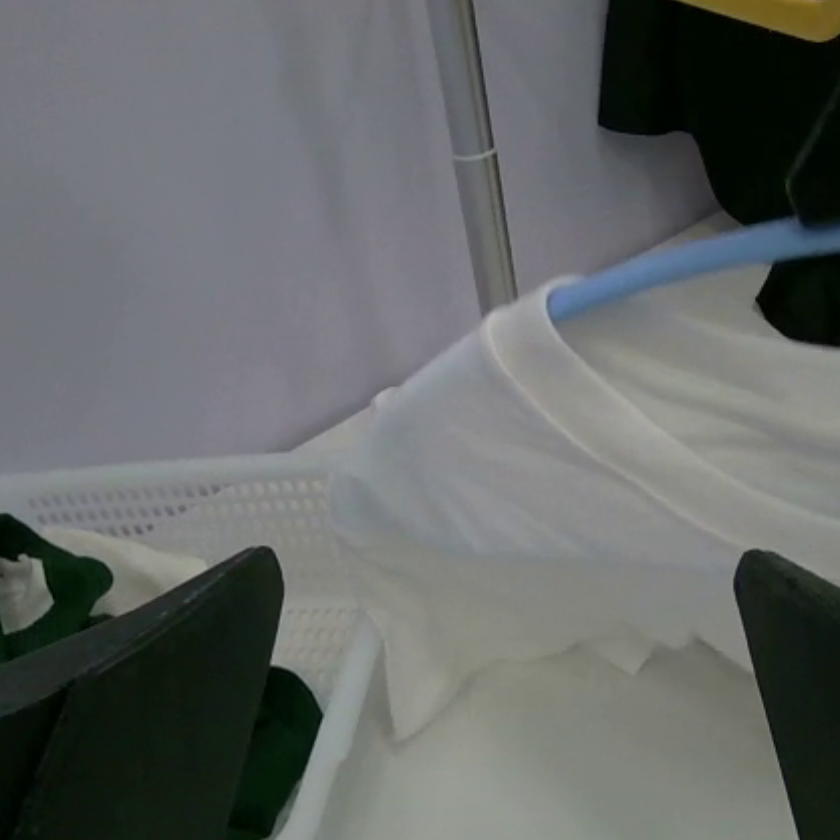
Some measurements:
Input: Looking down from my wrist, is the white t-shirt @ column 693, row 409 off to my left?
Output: No
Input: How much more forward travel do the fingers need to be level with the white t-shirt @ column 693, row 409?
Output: 69 mm
